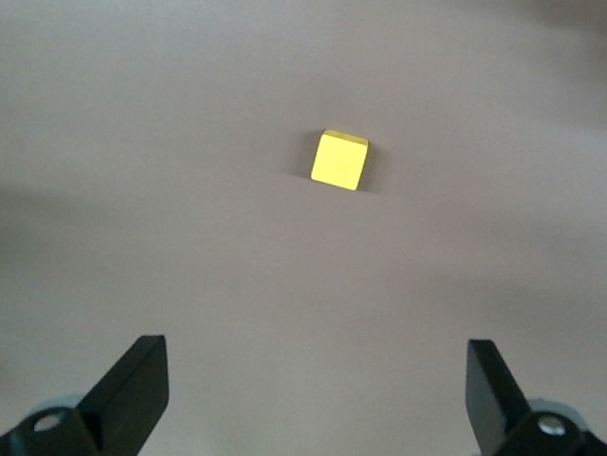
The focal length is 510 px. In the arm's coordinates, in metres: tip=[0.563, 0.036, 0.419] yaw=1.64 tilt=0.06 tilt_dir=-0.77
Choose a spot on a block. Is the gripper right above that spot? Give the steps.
Block: at (341, 160)
Spot straight below the gripper: (358, 167)
Gap right in the image ≈ -0.018 m
Gap up in the image ≈ 0.007 m
Image right, in the arm's axes = (cos(yaw), sin(yaw)) = (cos(1.64), sin(1.64)) = (-0.069, 0.998)
Image up, in the arm's axes = (-sin(yaw), cos(yaw)) = (-0.998, -0.069)
Move = gap right × image right + gap up × image up = -0.018 × (-0.069, 0.998) + 0.007 × (-0.998, -0.069) = (-0.006, -0.018) m
New position = tip + move = (0.563, 0.036) + (-0.006, -0.018) = (0.557, 0.018) m
Distance to move = √((-0.006)² + (-0.018)²) = 0.019 m
Lined up (within 0.02 m)? 0.019 < 0.02, so yes
